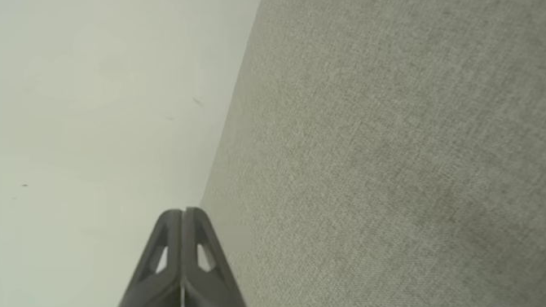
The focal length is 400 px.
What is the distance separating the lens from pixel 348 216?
0.216 m

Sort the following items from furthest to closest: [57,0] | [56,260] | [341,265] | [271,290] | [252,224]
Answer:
1. [56,260]
2. [57,0]
3. [252,224]
4. [271,290]
5. [341,265]

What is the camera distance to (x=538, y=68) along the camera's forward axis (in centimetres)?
14.9

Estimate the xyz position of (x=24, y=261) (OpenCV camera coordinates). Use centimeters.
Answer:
(-42.6, 18.2, 60.6)

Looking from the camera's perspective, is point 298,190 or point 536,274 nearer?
point 536,274

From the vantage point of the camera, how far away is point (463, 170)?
0.163 m

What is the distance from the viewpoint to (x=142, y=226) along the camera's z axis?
65.0 centimetres

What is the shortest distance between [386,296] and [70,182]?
55.4 centimetres

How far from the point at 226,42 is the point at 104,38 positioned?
0.171 m

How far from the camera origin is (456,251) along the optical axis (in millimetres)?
156

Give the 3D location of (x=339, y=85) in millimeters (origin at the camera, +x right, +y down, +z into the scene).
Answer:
(38, -40, 259)

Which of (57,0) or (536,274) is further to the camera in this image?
(57,0)

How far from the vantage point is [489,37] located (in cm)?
16.9

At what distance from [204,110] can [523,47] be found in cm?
50.3

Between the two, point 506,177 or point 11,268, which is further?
point 11,268

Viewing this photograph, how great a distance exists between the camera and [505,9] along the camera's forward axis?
166 mm

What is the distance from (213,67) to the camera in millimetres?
602

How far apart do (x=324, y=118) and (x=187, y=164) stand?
1.357 ft

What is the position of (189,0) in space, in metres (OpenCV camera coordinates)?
(-0.115, -0.208, 0.562)

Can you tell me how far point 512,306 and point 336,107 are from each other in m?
0.147

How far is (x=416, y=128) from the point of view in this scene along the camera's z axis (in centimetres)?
18.9

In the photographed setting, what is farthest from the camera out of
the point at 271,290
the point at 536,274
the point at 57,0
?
the point at 57,0

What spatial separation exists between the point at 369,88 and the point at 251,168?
0.166 m
